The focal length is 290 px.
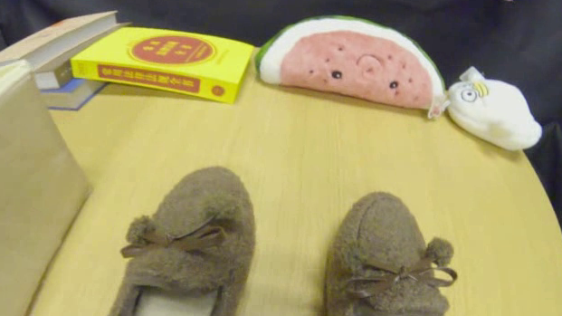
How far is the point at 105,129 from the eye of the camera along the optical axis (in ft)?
1.094

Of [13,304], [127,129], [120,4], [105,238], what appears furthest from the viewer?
[120,4]

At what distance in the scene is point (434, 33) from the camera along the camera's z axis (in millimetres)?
611

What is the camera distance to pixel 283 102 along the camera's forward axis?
0.424m

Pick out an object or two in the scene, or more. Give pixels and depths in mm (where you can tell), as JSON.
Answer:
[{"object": "yellow book", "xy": [163, 63], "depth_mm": 373}, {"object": "small white plush", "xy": [493, 112]}, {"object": "watermelon plush", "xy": [355, 63], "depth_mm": 402}]

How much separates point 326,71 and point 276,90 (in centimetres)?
8.7

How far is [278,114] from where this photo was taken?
0.398 m

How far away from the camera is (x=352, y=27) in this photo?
15.55 inches

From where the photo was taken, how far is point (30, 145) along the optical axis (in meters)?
0.157

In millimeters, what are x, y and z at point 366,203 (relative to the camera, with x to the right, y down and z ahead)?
(69, 38, 222)

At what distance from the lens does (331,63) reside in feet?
1.327

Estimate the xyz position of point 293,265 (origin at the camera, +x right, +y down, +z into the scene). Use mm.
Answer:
(13, 100, 225)

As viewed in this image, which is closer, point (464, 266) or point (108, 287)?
point (108, 287)

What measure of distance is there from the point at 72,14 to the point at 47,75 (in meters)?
0.500

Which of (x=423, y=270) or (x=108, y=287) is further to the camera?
(x=108, y=287)

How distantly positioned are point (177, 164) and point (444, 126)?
44.5 cm

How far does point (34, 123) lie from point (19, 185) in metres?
0.055

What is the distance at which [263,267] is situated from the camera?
21.9cm
